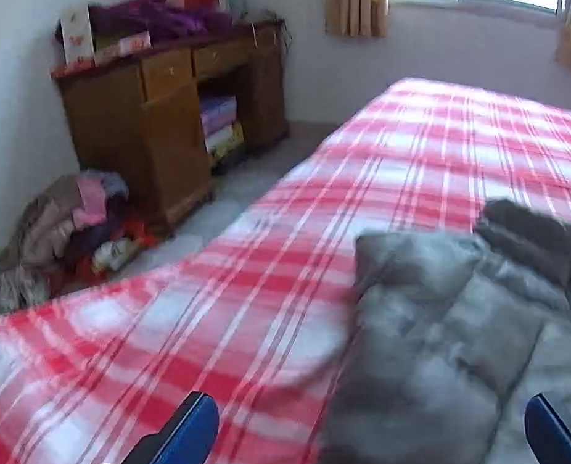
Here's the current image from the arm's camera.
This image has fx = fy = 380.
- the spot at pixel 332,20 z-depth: 182 cm
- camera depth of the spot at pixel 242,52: 175 cm
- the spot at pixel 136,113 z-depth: 131 cm
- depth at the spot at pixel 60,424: 24 cm
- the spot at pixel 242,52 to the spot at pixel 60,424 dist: 183 cm
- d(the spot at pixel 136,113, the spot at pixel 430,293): 134 cm
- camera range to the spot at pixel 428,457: 17 cm
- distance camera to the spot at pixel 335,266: 37 cm
